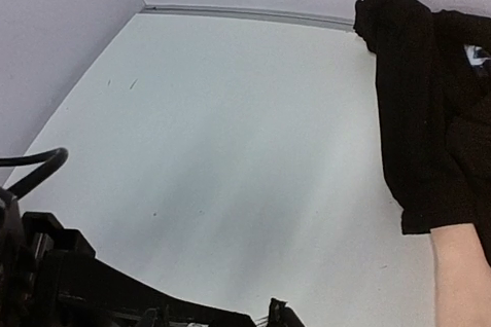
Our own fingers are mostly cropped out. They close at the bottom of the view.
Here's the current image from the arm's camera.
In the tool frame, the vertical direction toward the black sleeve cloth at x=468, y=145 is down.
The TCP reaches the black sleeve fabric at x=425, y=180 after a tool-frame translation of 7.9in to the right, 3.3in down and 7.7in forward.
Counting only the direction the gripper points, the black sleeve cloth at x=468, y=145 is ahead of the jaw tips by 8.1in.
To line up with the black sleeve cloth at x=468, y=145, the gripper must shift right.
